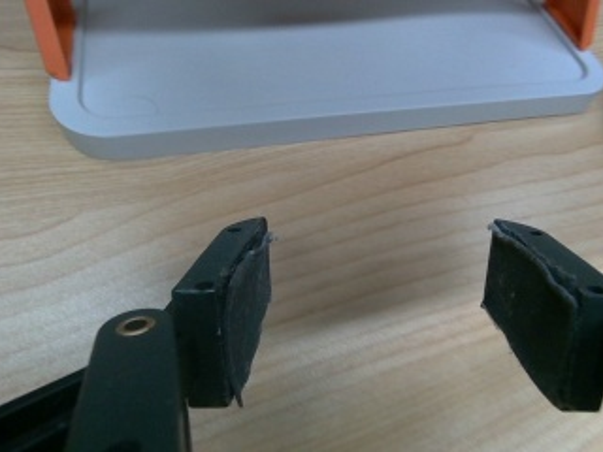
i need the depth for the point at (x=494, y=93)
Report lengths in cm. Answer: 17 cm
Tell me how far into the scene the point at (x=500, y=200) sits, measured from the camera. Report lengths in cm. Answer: 16 cm
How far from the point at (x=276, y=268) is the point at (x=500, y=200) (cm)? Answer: 9 cm
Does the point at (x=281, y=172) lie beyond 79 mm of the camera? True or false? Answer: True
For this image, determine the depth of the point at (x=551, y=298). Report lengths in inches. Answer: 3 in
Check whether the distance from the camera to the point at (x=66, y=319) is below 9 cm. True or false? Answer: False
